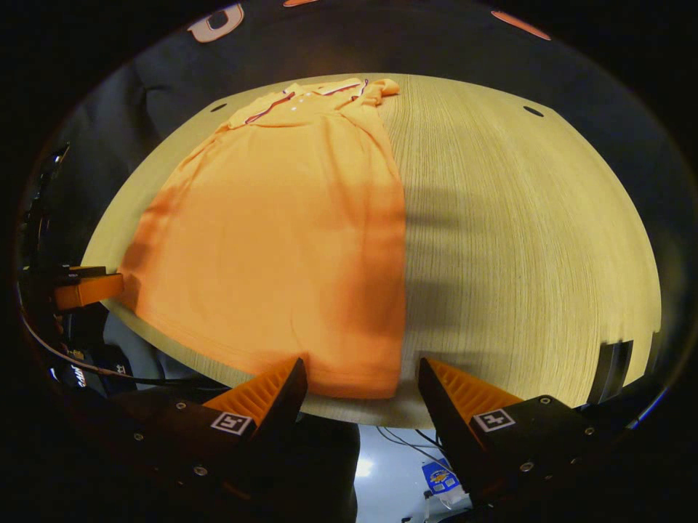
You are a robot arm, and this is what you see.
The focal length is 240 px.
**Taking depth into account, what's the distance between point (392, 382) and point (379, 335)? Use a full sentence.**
The Euclidean distance from point (392, 382) to point (379, 335) measures 3.7 centimetres.

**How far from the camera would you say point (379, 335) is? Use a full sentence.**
The camera is separated from point (379, 335) by 14.3 centimetres.

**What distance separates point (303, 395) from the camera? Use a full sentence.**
Point (303, 395) appears at a camera distance of 12.5 centimetres.

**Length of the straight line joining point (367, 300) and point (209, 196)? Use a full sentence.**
The distance of point (367, 300) from point (209, 196) is about 20.7 centimetres.

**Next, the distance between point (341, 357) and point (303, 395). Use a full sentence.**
Measured in 3D, the distance from point (341, 357) to point (303, 395) is 3.9 centimetres.

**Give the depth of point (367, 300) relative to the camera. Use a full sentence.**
Seen from the camera, point (367, 300) lies at a depth of 15.4 centimetres.

